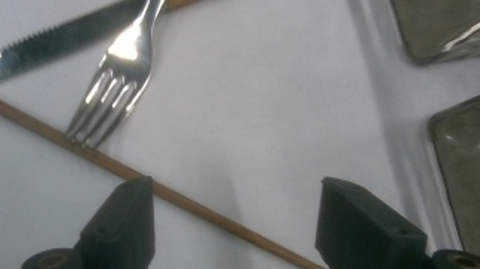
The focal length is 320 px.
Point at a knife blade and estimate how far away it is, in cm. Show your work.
Location: (68, 37)
Edge pixels: (40, 31), (52, 60)
Apparent span = sqrt((52 - 40)**2 + (60 - 31)**2) = 31 px
Actual span ~ 1.6 cm
Depth = focal length * actual span / apparent span = 320 * 1.6 / 31 = 16.5 cm
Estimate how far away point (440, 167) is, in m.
0.169
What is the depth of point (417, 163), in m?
0.171
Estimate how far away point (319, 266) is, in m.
0.157
